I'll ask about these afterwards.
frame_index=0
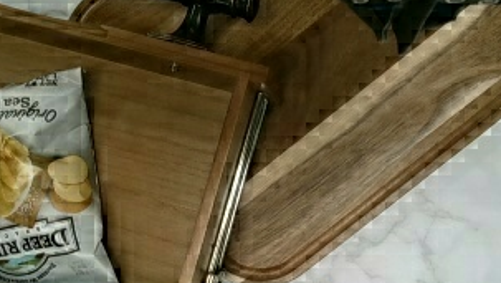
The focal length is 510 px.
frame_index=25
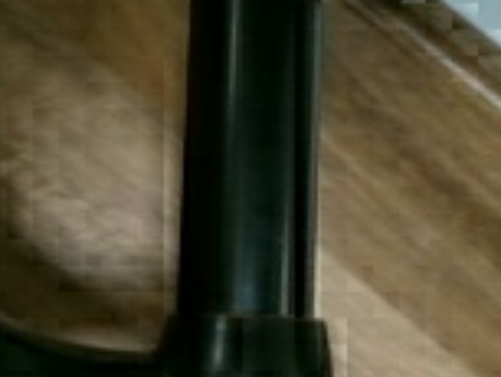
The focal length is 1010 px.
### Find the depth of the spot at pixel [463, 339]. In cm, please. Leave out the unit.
22.7

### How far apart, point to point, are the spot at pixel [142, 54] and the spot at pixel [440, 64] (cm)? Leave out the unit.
6.8

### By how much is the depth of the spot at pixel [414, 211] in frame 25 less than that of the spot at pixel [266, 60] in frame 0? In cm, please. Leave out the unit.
21.7

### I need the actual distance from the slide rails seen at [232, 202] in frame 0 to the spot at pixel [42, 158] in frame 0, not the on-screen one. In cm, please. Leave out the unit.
15.4

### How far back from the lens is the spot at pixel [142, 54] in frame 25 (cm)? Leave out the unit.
22.1

